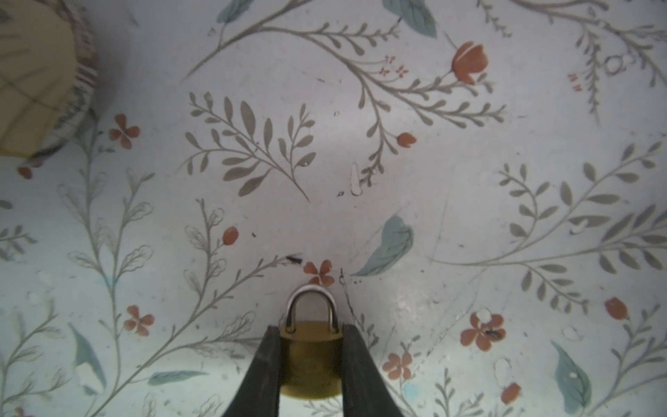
Q: distance camera the round brass padlock @ (310, 364)
A: About 79 millimetres.
Q: Answer this for the image: the surface at (307, 266) closer to the camera than the surface at (271, 401)? True or false?
A: False.
Q: Looking at this photo, what's the depth of the surface at (43, 399)?
A: About 114 millimetres.
Q: Report the depth value at the surface at (67, 201).
A: About 97 millimetres.
Q: Camera-to-surface at (302, 190) range?
A: About 90 millimetres.
Q: Depth reading at the surface at (316, 158)?
A: About 88 millimetres.
